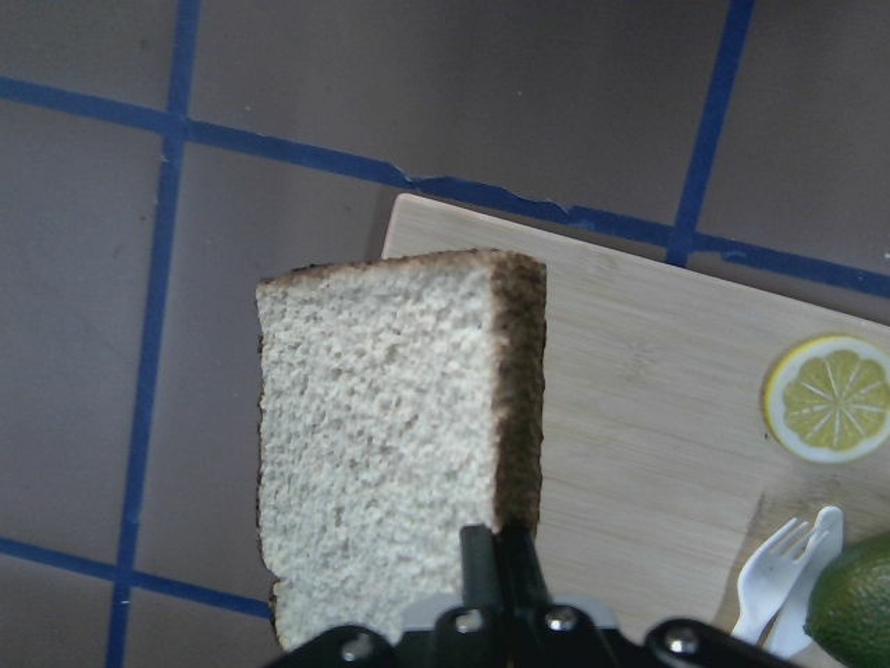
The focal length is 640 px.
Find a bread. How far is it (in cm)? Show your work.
Location: (403, 376)
Endpoints: (400, 258), (404, 606)
Span in the image = sqrt((404 - 400)^2 + (606 - 258)^2) = 348 px
Actual span ≈ 8.9 cm
Depth = focal length * actual span / span in the image = 640 * 8.9 / 348 = 16.4 cm
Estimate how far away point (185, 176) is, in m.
0.30
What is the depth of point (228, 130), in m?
0.29
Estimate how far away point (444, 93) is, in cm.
28.3
